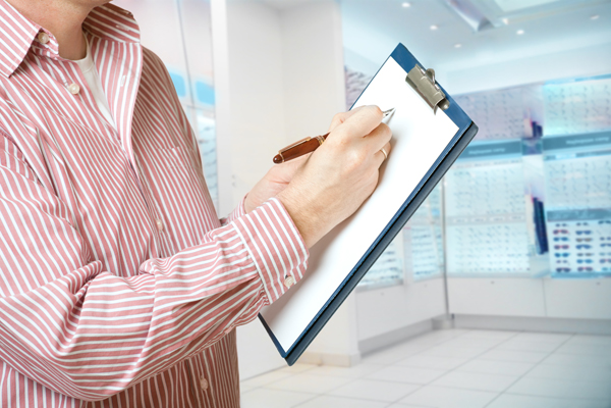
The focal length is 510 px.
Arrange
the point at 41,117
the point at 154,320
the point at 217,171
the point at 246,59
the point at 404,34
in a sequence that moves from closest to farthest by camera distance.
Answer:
the point at 154,320
the point at 41,117
the point at 217,171
the point at 246,59
the point at 404,34

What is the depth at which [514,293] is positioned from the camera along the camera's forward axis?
17.2 feet

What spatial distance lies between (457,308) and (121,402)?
535 centimetres

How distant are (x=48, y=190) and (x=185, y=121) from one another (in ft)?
1.80

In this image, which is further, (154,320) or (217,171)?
(217,171)

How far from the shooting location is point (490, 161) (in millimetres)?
5555

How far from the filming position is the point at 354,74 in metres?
4.98

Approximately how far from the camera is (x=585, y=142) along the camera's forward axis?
4723 millimetres

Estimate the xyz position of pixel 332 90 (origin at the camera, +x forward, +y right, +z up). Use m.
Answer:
(4.47, 0.24, 0.99)

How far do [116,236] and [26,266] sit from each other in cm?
17

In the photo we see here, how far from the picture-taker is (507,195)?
5.45 metres

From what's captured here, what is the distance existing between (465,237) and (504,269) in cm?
57

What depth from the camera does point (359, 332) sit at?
14.9ft

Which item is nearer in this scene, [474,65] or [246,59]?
[246,59]

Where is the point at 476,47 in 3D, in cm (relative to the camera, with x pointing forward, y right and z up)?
(516, 172, 157)

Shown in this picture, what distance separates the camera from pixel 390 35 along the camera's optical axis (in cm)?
544

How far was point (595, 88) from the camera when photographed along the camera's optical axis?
184 inches

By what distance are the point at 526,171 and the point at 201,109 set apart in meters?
3.51

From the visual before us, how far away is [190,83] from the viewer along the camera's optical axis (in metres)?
3.24

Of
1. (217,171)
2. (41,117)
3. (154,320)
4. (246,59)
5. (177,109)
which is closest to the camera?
(154,320)

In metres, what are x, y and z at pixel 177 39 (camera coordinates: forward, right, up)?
(3.14, -0.78, 1.01)

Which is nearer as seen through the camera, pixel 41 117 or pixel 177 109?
pixel 41 117

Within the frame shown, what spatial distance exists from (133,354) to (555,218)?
5.06m
